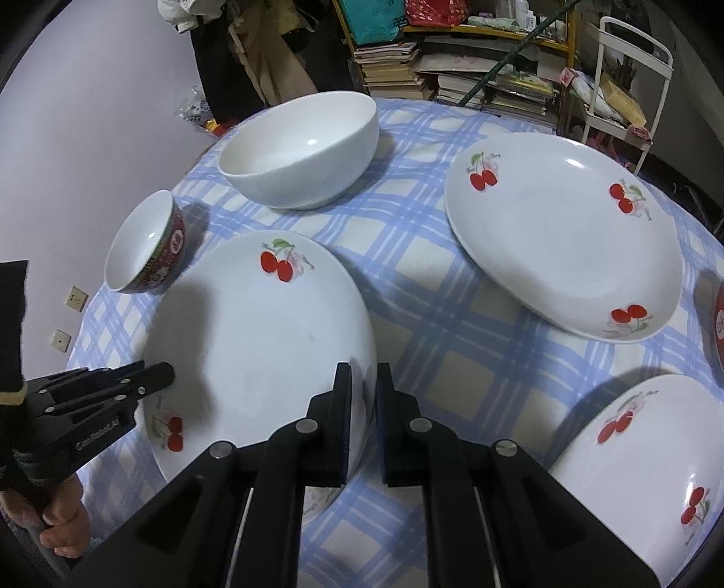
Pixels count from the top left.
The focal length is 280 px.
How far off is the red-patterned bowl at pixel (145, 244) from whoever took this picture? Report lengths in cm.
Looks like 24.5cm.
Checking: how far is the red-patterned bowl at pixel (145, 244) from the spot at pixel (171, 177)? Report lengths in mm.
Just about 935mm.
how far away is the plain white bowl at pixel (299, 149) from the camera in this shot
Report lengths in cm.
The plain white bowl at pixel (299, 149) sits about 23.7cm away.
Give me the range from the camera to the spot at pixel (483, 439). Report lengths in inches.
4.7in from the camera.
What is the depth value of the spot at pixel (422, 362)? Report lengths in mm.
Roughly 146mm.
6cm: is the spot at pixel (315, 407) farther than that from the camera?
Yes.
